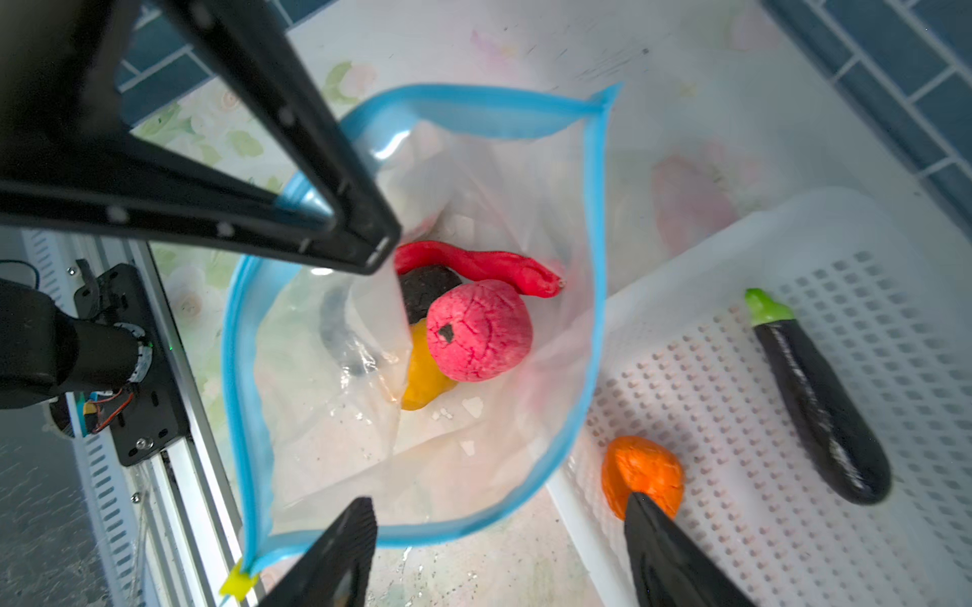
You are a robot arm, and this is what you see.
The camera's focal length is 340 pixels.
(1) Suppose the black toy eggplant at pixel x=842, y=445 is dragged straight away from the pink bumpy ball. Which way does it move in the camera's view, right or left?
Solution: Right
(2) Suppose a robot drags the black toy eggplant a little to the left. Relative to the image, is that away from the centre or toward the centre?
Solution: Toward the centre
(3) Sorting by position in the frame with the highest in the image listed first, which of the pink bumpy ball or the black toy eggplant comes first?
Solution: The pink bumpy ball
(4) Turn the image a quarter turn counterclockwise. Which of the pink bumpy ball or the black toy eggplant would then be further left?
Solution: The pink bumpy ball
